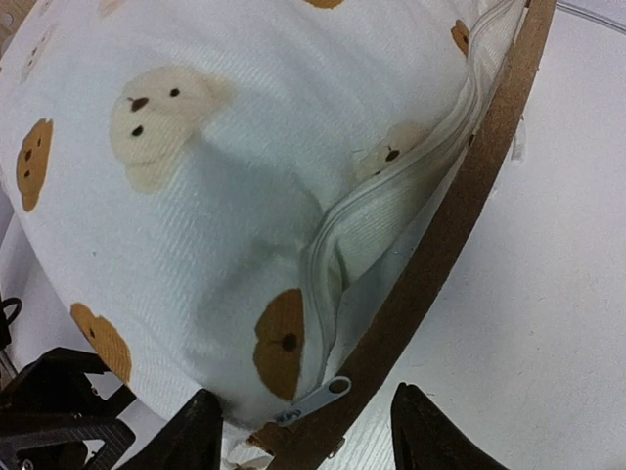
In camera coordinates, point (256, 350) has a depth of 0.089 meters.
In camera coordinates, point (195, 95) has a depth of 0.084 meters.
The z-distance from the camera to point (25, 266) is 0.388 meters.
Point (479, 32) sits 0.120 meters from the camera.
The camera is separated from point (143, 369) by 0.087 meters.
